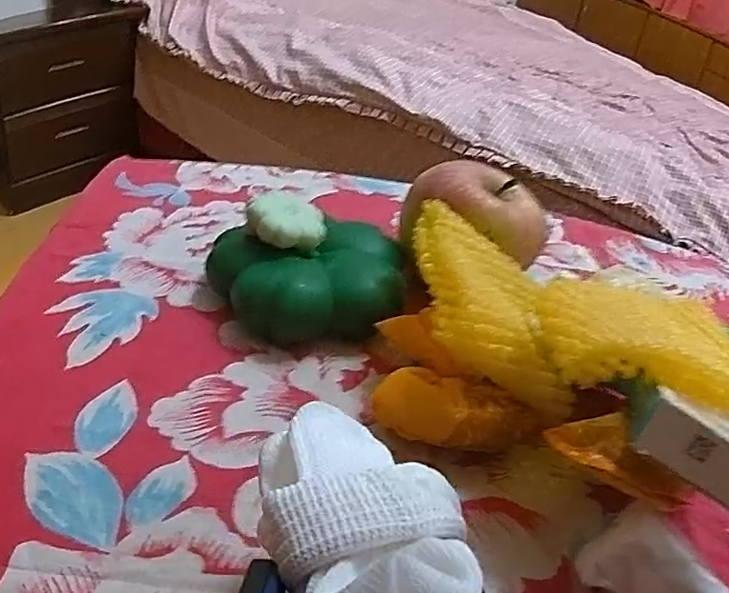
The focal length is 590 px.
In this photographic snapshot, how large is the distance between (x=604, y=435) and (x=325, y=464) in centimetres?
10.1

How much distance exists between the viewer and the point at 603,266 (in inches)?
14.62

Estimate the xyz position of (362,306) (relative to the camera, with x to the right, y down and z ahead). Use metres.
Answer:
(-0.001, 0.004, 0.254)

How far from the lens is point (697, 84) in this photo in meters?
2.532

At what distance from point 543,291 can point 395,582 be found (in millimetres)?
142

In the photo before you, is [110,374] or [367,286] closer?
[110,374]

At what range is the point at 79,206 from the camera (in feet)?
1.111

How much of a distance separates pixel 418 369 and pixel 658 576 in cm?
11.3

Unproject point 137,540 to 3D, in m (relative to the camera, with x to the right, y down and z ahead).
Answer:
(-0.073, 0.075, 0.164)

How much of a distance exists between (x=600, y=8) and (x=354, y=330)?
327.4 centimetres

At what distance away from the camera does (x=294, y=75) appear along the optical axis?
42.76 inches

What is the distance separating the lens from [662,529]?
15.5 cm

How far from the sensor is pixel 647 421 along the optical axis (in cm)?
15.4

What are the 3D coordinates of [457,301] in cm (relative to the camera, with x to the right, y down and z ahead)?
(3.2, 0.1, 20.4)

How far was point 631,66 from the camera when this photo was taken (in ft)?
6.294

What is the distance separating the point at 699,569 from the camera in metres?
0.146

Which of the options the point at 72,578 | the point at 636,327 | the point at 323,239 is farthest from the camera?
the point at 323,239

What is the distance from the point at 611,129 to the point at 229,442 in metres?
0.882

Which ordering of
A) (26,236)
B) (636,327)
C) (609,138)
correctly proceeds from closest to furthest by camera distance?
1. (636,327)
2. (609,138)
3. (26,236)

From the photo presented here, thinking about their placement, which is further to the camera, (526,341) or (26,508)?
(526,341)

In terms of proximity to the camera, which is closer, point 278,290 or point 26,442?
point 26,442

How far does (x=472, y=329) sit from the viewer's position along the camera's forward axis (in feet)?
0.648

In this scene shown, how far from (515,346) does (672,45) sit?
314.5 cm
